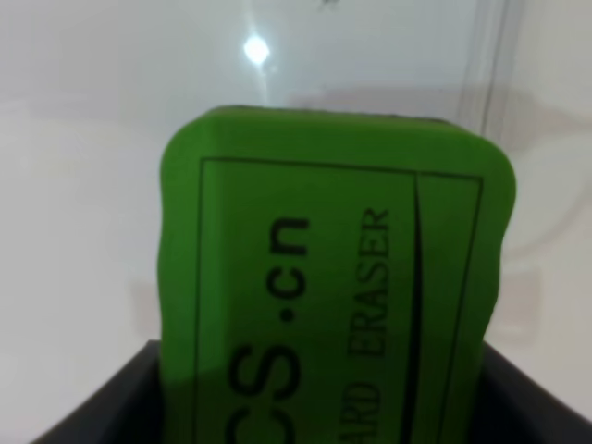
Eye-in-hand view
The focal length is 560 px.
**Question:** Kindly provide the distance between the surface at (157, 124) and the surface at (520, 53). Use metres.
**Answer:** roughly 0.156 m

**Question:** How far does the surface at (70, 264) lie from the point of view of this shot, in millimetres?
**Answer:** roughly 255 mm

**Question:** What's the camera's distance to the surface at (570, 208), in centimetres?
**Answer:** roughly 25.5 cm

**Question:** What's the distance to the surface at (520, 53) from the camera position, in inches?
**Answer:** roughly 9.4 in

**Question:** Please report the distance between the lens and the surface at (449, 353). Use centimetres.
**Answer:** roughly 9.8 cm

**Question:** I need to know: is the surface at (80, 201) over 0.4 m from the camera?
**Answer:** no

